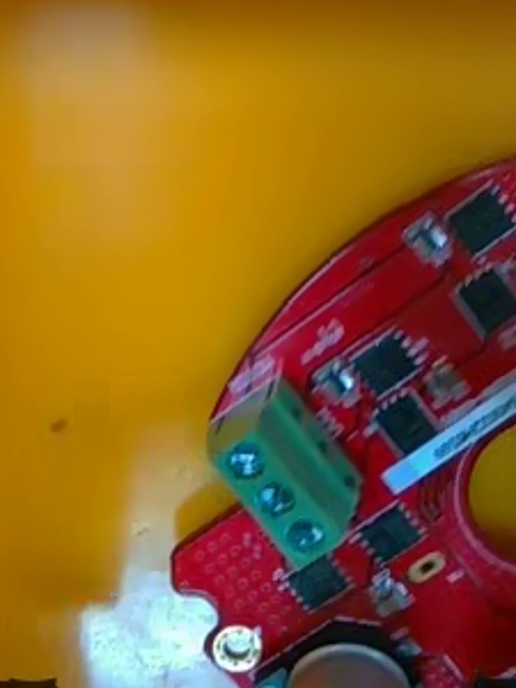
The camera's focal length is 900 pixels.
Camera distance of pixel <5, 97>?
About 9.4 centimeters.
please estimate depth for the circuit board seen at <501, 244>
About 9.8 centimeters.
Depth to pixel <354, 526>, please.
About 10.7 centimeters.
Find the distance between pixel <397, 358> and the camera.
About 10.2 centimeters.
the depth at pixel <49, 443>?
About 11.0 centimeters.
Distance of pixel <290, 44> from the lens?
About 9.3 centimeters.
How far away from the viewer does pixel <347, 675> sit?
About 10.4 centimeters.
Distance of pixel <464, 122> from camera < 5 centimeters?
No.
